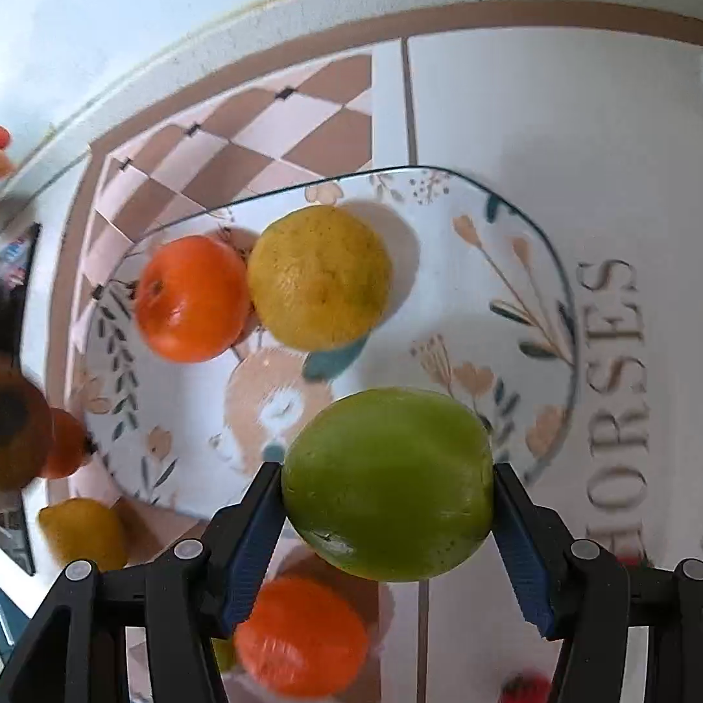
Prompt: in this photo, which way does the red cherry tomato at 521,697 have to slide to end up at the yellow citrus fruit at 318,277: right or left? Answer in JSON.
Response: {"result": "left"}

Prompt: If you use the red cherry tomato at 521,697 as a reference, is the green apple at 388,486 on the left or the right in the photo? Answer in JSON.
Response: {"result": "left"}

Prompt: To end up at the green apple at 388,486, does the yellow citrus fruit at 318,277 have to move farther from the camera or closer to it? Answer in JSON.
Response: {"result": "closer"}

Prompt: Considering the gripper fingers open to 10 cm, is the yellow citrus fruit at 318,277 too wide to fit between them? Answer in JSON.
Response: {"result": false}

